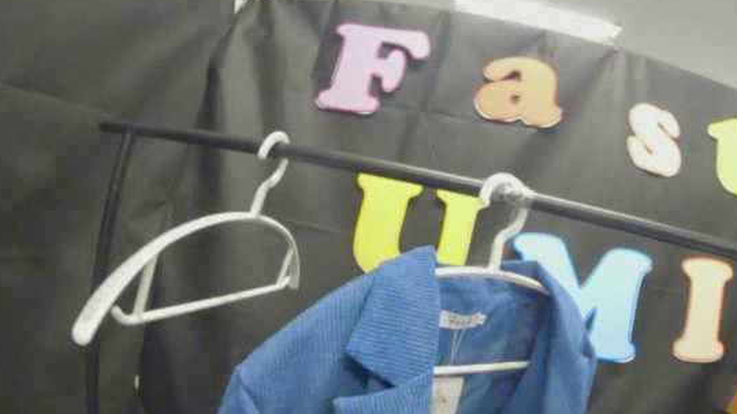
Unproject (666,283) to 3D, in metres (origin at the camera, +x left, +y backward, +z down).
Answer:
(-0.795, -0.948, 0.213)

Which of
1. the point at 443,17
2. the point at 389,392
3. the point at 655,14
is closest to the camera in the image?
the point at 389,392

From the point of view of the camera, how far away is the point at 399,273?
1.090 ft

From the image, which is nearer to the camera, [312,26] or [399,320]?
[399,320]

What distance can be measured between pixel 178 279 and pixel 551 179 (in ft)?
3.560

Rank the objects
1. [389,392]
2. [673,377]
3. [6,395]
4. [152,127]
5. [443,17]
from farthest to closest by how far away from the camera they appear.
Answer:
[443,17] → [673,377] → [6,395] → [152,127] → [389,392]

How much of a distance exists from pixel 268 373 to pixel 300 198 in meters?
0.916

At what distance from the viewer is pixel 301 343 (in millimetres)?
300

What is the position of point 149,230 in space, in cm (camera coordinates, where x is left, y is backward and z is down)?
(61.3, -111.5, 6.5)

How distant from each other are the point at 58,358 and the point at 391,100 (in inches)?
48.23

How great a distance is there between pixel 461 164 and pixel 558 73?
17.87 inches

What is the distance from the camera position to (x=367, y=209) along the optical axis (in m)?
1.165

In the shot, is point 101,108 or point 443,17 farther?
point 443,17

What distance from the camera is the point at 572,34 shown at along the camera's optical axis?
3.888 ft

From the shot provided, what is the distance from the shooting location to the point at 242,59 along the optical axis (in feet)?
4.131

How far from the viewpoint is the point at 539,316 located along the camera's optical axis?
1.402 ft

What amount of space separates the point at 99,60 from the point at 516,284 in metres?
1.077

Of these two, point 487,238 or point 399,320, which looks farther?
point 487,238

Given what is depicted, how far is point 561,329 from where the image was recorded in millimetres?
400

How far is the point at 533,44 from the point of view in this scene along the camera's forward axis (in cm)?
119.4

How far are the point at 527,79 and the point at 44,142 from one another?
128.9 centimetres

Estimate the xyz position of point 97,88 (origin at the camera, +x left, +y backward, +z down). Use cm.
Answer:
(67.2, -90.6, -35.3)

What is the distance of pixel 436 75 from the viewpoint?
1217 mm
